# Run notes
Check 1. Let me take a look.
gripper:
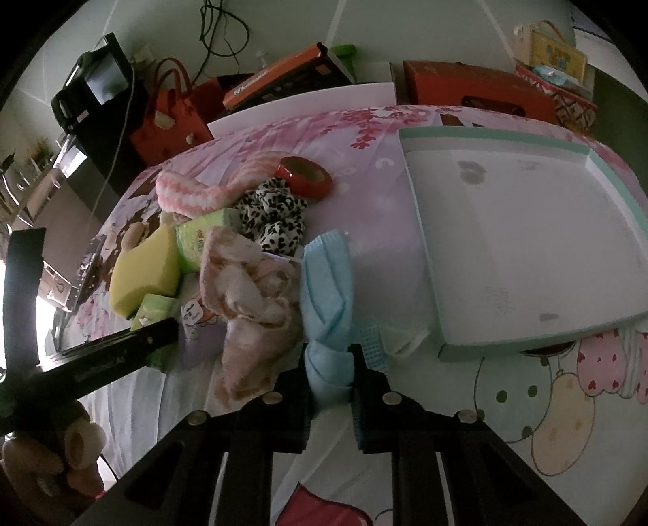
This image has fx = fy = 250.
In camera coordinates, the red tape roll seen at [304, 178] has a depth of 20cm.
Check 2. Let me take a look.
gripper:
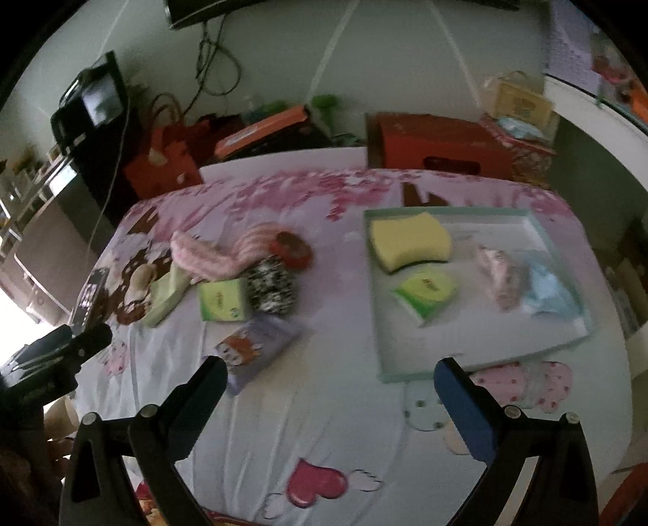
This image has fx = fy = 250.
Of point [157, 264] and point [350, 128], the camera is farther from point [350, 128].
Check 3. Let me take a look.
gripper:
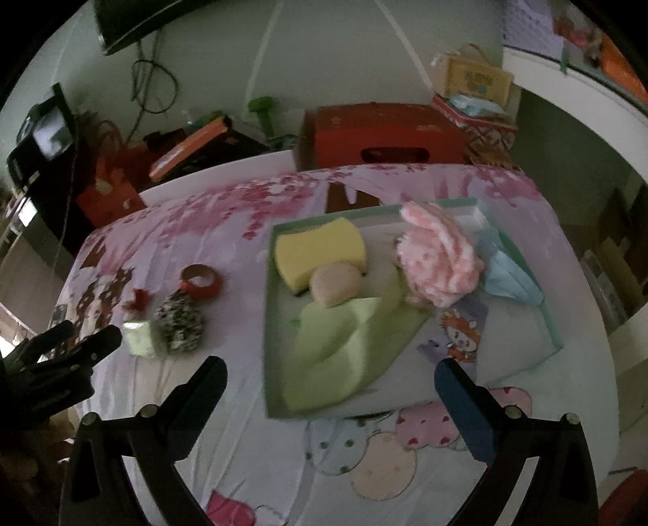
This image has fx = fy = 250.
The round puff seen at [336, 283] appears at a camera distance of 23cm.
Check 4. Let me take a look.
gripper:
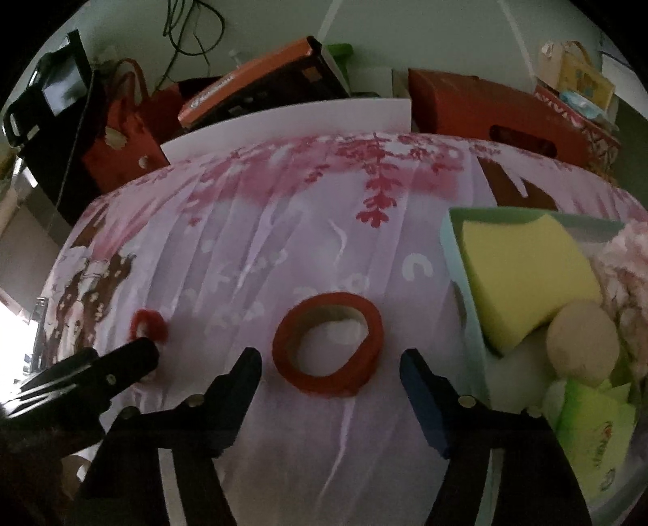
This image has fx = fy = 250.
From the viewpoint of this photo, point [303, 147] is 25cm away.
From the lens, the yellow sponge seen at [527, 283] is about 10cm away.
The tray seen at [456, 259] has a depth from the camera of 12cm.
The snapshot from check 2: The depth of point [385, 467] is 17cm.
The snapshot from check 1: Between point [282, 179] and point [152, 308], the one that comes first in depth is point [152, 308].
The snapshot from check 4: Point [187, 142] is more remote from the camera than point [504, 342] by 21cm.
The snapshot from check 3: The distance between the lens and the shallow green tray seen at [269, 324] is 24cm.
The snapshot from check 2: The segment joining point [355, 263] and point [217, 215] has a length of 28cm.
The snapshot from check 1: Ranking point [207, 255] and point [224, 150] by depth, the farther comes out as point [224, 150].
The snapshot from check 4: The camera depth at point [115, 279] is 19cm.
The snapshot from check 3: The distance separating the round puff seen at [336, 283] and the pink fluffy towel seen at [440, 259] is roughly 10cm.
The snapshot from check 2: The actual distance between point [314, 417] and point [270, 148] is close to 53cm.
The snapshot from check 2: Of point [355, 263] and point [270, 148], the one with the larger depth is point [270, 148].
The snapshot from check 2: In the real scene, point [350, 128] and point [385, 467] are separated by 81cm, point to point.
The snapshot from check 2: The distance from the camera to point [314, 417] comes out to 21cm.
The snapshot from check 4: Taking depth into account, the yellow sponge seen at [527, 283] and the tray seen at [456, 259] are 4cm apart.
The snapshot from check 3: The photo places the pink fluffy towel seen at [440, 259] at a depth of 21cm.
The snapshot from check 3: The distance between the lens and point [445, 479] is 15cm.
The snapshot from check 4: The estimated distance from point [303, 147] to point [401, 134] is 12cm.
